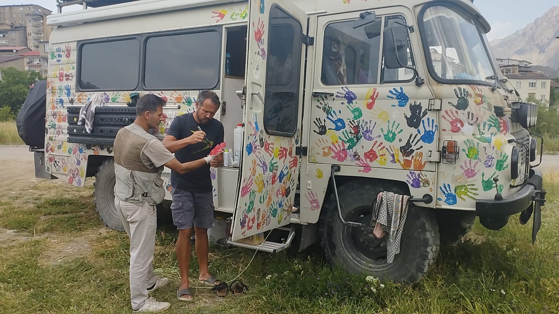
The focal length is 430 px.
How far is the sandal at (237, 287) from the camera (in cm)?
396.7
